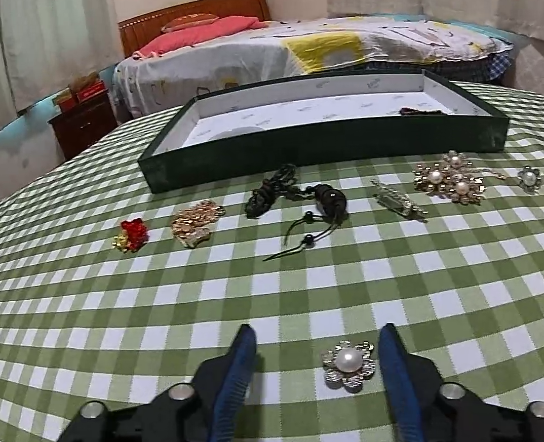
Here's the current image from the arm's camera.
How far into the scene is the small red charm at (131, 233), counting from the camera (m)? 0.205 m.
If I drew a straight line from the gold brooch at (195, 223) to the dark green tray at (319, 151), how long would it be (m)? 0.110 m.
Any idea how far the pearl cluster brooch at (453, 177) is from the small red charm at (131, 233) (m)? 0.224 m.
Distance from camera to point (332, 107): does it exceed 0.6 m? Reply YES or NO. NO.
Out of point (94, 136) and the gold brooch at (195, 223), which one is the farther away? Point (94, 136).
